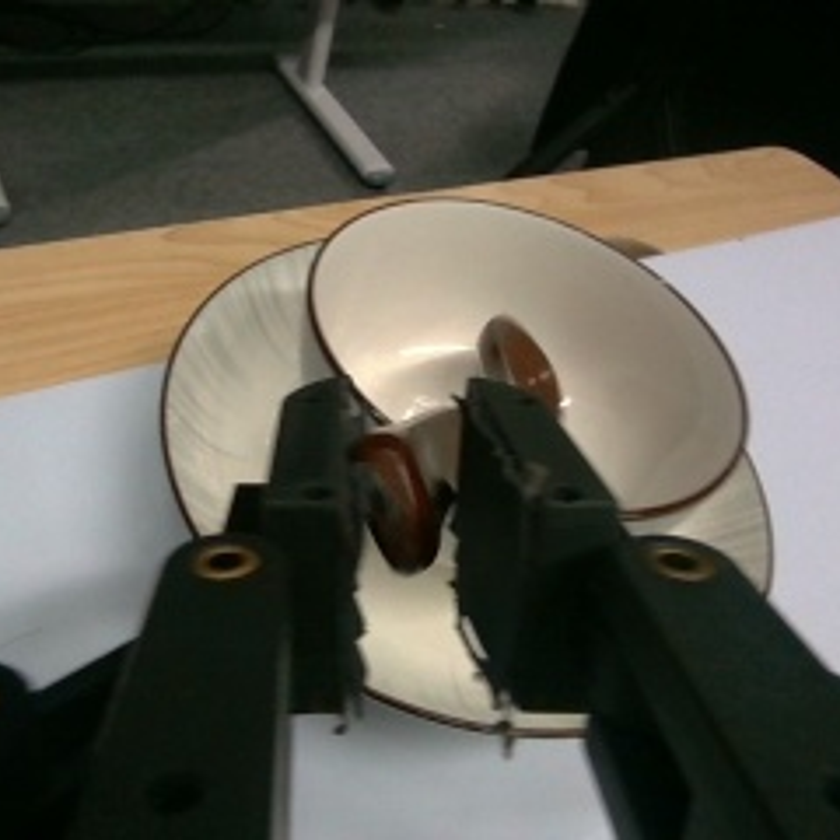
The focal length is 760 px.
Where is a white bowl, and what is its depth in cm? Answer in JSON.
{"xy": [442, 264], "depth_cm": 22.7}
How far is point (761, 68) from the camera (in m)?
1.146
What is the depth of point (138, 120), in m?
1.529
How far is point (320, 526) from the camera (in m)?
0.077
